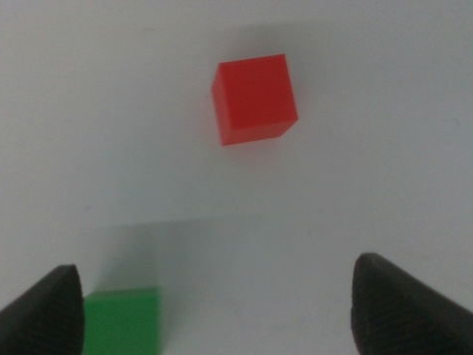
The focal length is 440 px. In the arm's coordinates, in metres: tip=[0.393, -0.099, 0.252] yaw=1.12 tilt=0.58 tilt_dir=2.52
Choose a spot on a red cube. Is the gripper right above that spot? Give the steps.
Red cube: pixel (256, 99)
Going straight down, the gripper lands at: (188, 273)
Gap right in the picture ≈ 0.049 m
Gap up in the picture ≈ 0.117 m
Picture right, in the arm's axes = (cos(yaw), sin(yaw)) = (cos(1.12), sin(1.12)) = (0.436, 0.900)
Picture up, in the arm's axes = (-sin(yaw), cos(yaw)) = (-0.900, 0.436)
Move = gap right * picture right + gap up * picture up = 0.049 * (0.436, 0.900) + 0.117 * (-0.900, 0.436) = (-0.084, 0.095) m
Goal = tip + move = (0.393, -0.099) + (-0.084, 0.095) = (0.309, -0.004) m
Length of the move = sqrt((-0.084)^2 + 0.095^2) = 0.127 m
Lined up (within 0.02 m)? 0.127 >= 0.02, so no
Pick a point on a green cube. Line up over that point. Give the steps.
Green cube: pixel (121, 318)
Going straight down, the gripper lands at: (188, 273)
Gap right in the picture ≈ -0.044 m
Gap up in the picture ≈ -0.024 m
Picture right, in the arm's axes = (cos(yaw), sin(yaw)) = (cos(1.12), sin(1.12)) = (0.436, 0.900)
Picture up, in the arm's axes = (-sin(yaw), cos(yaw)) = (-0.900, 0.436)
Move = gap right * picture right + gap up * picture up = -0.044 * (0.436, 0.900) + (-0.024) * (-0.900, 0.436) = (0.002, -0.050) m
Goal = tip + move = (0.393, -0.099) + (0.002, -0.050) = (0.395, -0.149) m
Length of the move = sqrt(0.002^2 + (-0.050)^2) = 0.050 m
Lined up before the move (within 0.02 m)? 0.050 >= 0.02, so no
